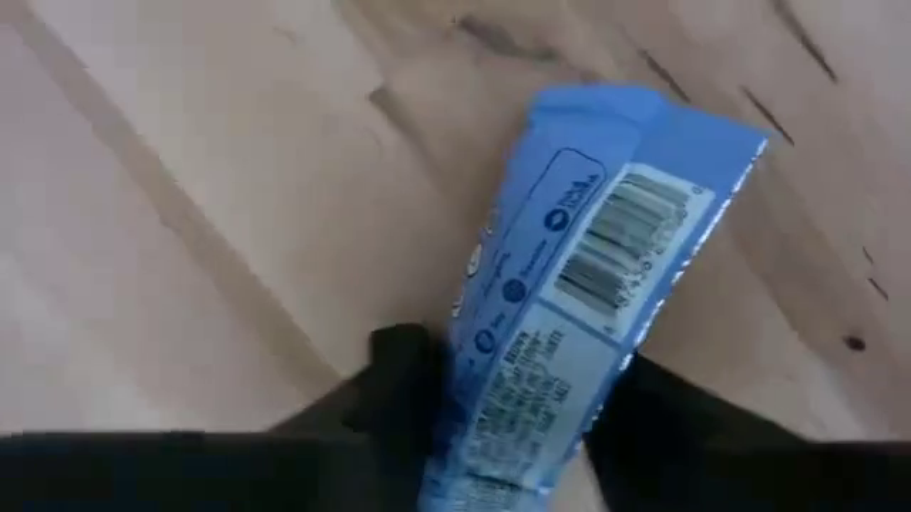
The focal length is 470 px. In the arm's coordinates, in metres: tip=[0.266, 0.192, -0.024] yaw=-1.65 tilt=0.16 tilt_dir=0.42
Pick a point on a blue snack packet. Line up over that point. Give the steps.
Blue snack packet: at (570, 300)
Where the gripper would land: (502, 336)
Offset right in the image ≈ 0.009 m
Offset up in the image ≈ 0.020 m
Image right, in the arm's axes = (cos(yaw), sin(yaw)) = (cos(-1.65), sin(-1.65)) = (-0.079, -0.997)
Image up, in the arm's axes = (-sin(yaw), cos(yaw)) = (0.997, -0.079)
Move = offset right * image right + offset up * image up = 0.009 * (-0.079, -0.997) + 0.020 * (0.997, -0.079) = (0.019, -0.011) m
Target = tip + move = (0.266, 0.192) + (0.019, -0.011) = (0.285, 0.181) m
Length of the move = sqrt(0.019^2 + (-0.011)^2) = 0.022 m
Lined up already (within 0.02 m)? 0.022 >= 0.02, so no
